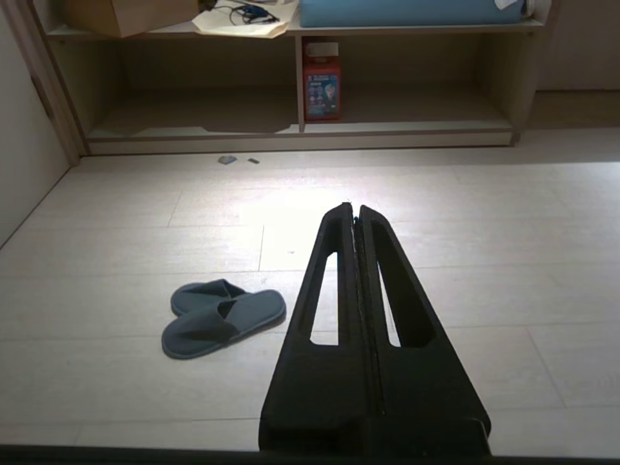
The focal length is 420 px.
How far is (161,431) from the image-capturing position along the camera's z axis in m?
0.754

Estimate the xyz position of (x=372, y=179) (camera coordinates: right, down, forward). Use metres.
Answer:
(0.206, -0.174, 1.382)

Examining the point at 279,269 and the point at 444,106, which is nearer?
the point at 279,269

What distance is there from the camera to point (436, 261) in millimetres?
1075

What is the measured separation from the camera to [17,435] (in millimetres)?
741

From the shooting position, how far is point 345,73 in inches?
72.32

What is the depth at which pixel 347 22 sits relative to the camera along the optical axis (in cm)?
129.6

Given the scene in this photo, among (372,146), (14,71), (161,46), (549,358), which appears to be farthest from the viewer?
(161,46)

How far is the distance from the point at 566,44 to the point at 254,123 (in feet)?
4.632

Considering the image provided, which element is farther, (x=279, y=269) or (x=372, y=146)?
(x=372, y=146)

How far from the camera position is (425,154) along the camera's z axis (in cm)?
150.3

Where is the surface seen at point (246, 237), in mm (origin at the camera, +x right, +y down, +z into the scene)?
(-179, 13, 1195)

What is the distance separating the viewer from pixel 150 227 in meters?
1.220

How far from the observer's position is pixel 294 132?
4.923ft

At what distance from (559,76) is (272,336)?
6.015ft

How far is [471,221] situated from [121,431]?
1.003m

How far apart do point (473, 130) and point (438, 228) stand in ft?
1.768

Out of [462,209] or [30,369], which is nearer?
[30,369]

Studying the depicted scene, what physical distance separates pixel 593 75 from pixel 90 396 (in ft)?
7.511

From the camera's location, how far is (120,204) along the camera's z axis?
4.288ft

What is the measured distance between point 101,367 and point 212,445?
12.72 inches

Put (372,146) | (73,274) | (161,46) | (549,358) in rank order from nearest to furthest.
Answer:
(549,358), (73,274), (372,146), (161,46)

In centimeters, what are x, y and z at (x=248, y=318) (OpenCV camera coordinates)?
(-13.3, 18.7, 91.3)
